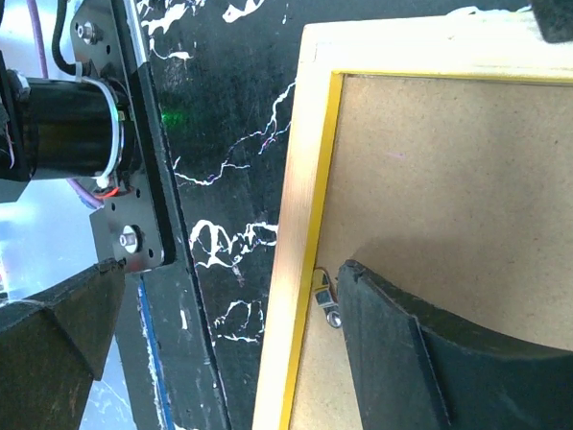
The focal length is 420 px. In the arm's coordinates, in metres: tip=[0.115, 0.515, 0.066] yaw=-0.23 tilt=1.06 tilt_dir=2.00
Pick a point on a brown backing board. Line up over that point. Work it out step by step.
Brown backing board: at (489, 200)
Spot straight below the gripper: (278, 257)
Gap right in the image ≈ 0.073 m
Gap up in the image ≈ 0.026 m
Image right, in the arm's axes = (cos(yaw), sin(yaw)) = (cos(-0.23), sin(-0.23)) = (0.974, -0.228)
Image up, in the arm's axes = (-sin(yaw), cos(yaw)) = (0.228, 0.974)
Move = gap right × image right + gap up × image up = 0.073 × (0.974, -0.228) + 0.026 × (0.228, 0.974) = (0.077, 0.009) m
New position = tip + move = (0.115, 0.515) + (0.077, 0.009) = (0.192, 0.524) m
Distance to move = √(0.077² + 0.009²) = 0.078 m
Lined up before the move (within 0.02 m)? 0.078 ≥ 0.02, so no
